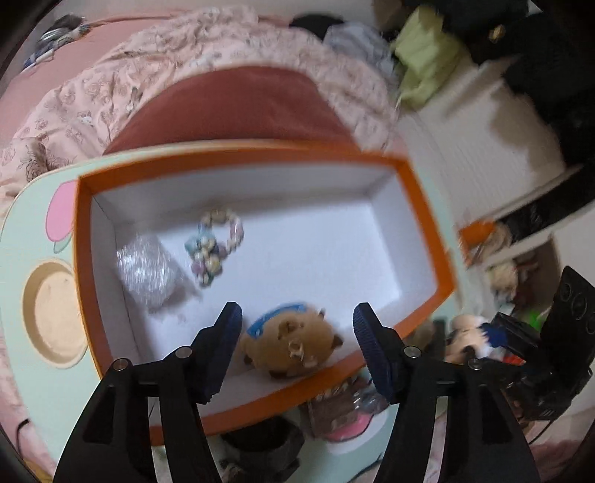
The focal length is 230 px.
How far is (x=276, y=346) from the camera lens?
115 mm

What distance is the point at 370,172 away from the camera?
0.191 m

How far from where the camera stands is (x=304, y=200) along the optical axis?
192 mm

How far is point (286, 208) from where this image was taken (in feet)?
0.598

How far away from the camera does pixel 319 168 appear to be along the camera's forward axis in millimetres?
159

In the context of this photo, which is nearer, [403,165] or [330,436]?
[330,436]

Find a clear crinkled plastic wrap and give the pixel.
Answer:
(147, 269)

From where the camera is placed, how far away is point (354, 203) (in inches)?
8.56

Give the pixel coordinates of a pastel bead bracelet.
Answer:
[218,245]

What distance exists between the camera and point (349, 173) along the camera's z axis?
0.590 ft

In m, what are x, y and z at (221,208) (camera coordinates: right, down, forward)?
(-0.054, -0.029, 0.157)

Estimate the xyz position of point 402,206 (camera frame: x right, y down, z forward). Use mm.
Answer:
(100, -40, 195)

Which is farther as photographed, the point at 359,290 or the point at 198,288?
the point at 359,290

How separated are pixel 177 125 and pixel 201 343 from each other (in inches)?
7.37

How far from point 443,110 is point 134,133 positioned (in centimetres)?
99.9

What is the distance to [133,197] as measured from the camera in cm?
10.5

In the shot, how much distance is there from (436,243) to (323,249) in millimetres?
101

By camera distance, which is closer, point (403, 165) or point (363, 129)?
point (403, 165)

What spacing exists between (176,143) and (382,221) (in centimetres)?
20.8
